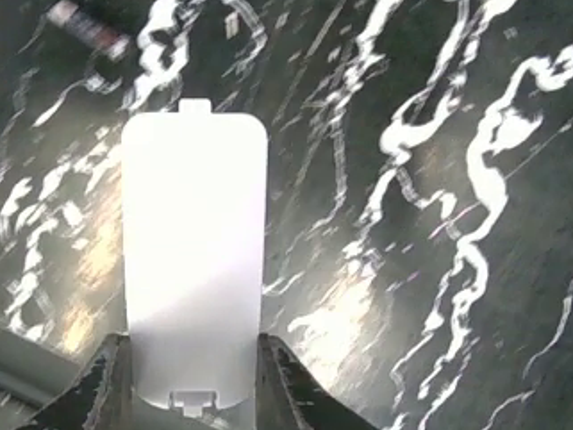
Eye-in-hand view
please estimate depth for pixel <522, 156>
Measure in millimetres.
339 millimetres.
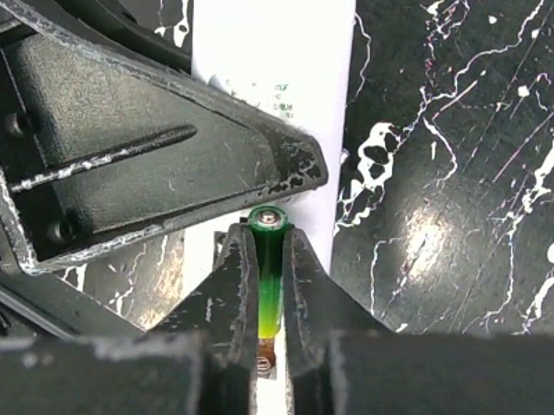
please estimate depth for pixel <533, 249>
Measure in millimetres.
330 millimetres.
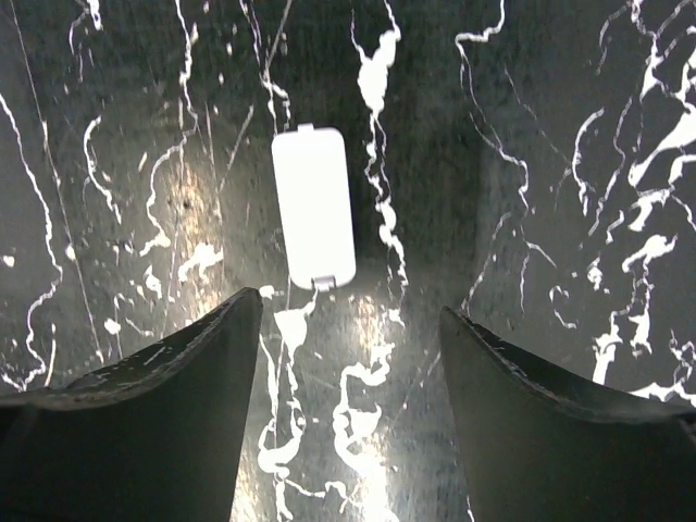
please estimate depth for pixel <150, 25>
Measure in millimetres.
149 millimetres.
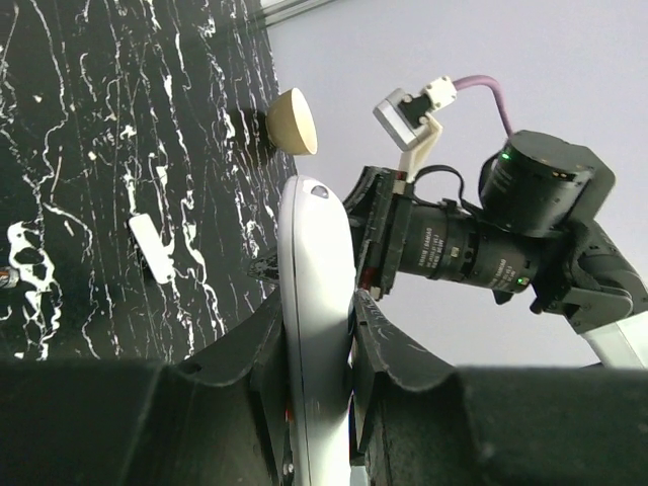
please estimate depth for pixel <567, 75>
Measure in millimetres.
716 millimetres.
